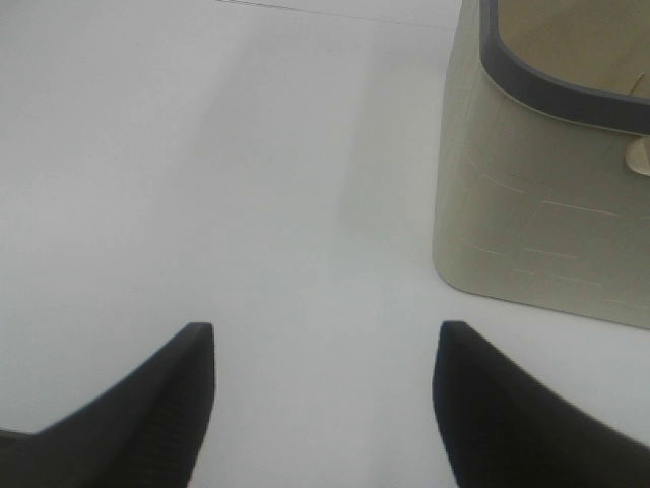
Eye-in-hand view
Please compare pixel (127, 359) and pixel (183, 215) and say which is nearer to the camera. Answer in a sentence.
Comparing pixel (127, 359) and pixel (183, 215), the smaller distance from the camera belongs to pixel (127, 359).
Please compare pixel (417, 199) and pixel (10, 275) and say which is nearer to the camera. Answer in a sentence.
Comparing pixel (417, 199) and pixel (10, 275), the smaller distance from the camera belongs to pixel (10, 275).
Please compare pixel (270, 135) and pixel (424, 382) and say which is nearer to the camera. Answer in a sentence.
Comparing pixel (270, 135) and pixel (424, 382), the smaller distance from the camera belongs to pixel (424, 382).
